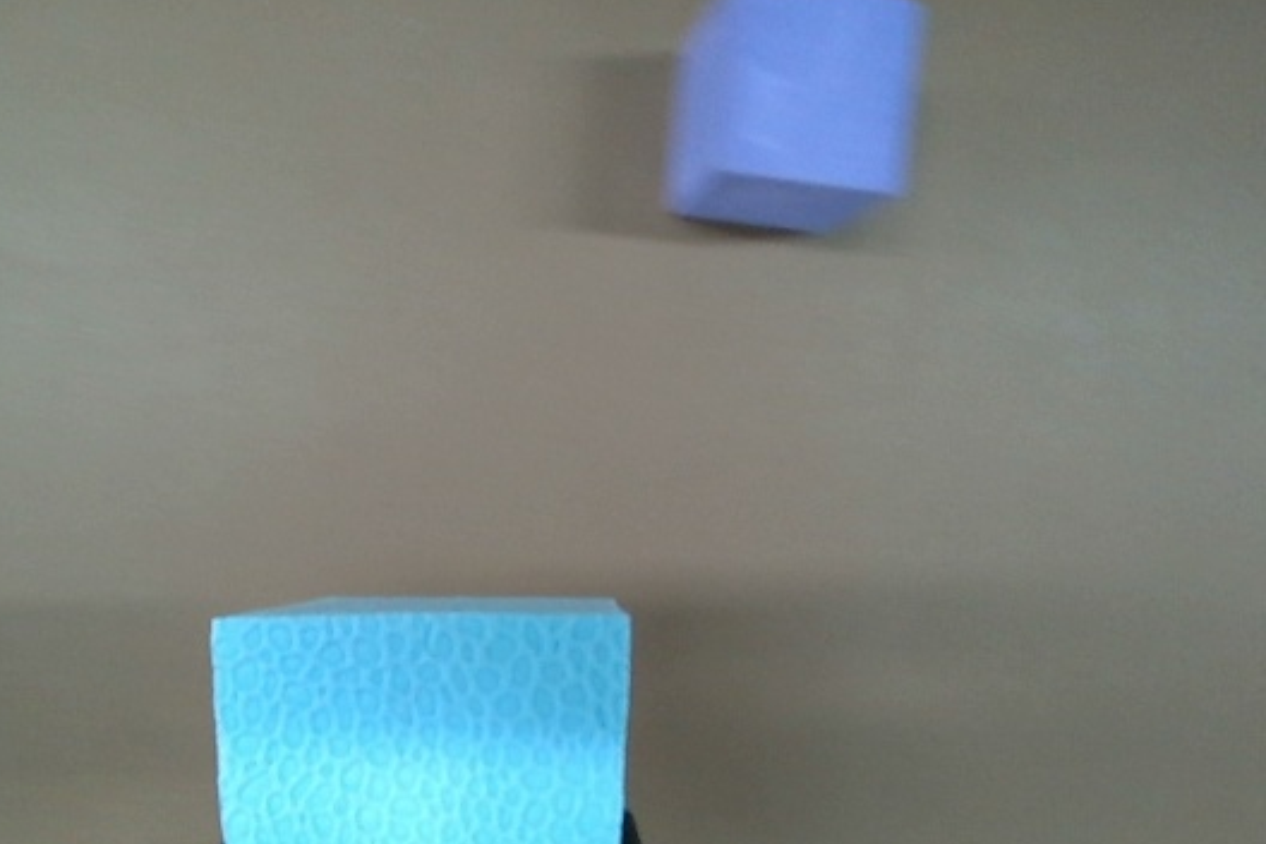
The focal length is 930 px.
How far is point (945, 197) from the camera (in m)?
0.35
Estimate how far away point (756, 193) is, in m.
0.31
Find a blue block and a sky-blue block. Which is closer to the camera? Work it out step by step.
Blue block: at (799, 70), depth ≈ 28.8 cm
Sky-blue block: at (420, 754), depth ≈ 12.8 cm
Comparison: 12.8 < 28.8
Closer: sky-blue block
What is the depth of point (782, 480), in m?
0.36
